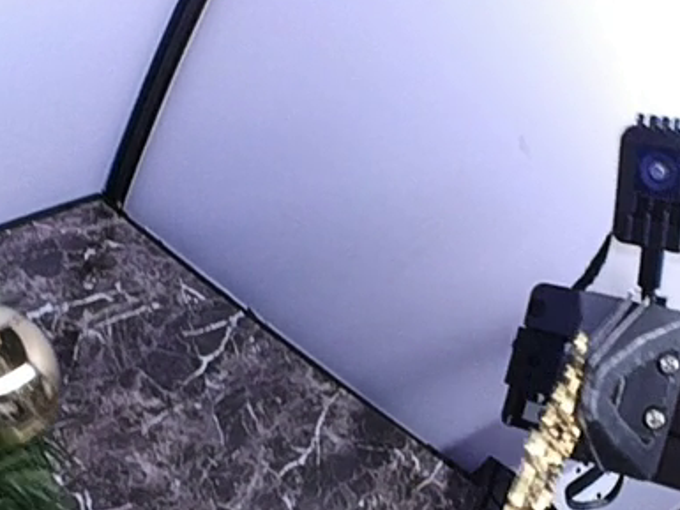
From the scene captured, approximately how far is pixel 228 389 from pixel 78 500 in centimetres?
25.2

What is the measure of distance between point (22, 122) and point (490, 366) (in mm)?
699

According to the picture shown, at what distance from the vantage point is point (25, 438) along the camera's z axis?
0.17 metres

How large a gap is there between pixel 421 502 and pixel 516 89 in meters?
0.52

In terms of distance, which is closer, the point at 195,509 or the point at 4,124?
the point at 195,509

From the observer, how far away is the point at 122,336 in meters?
0.69

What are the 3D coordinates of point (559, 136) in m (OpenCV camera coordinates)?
(0.258, -0.145, 0.683)

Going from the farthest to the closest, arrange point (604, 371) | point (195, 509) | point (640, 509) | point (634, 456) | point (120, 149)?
point (120, 149)
point (640, 509)
point (195, 509)
point (634, 456)
point (604, 371)

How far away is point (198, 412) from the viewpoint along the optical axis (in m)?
0.65

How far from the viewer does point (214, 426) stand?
645 millimetres

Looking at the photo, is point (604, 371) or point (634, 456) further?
point (634, 456)

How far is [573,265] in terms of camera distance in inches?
28.16

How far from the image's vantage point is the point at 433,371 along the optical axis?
83.5 cm

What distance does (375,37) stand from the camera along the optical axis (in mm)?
744

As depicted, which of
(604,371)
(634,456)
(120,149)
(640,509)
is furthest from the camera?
(120,149)

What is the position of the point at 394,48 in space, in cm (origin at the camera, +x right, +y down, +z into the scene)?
(6.7, -26.2, 73.8)

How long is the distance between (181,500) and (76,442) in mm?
119

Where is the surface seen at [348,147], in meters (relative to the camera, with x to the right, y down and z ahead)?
(0.011, -0.143, 0.801)

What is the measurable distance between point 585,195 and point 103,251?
2.077ft

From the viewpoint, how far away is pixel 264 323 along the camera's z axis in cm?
86.2

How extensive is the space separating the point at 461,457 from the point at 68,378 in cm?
57.2

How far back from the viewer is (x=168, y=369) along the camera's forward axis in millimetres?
683

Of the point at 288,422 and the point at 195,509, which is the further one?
the point at 288,422
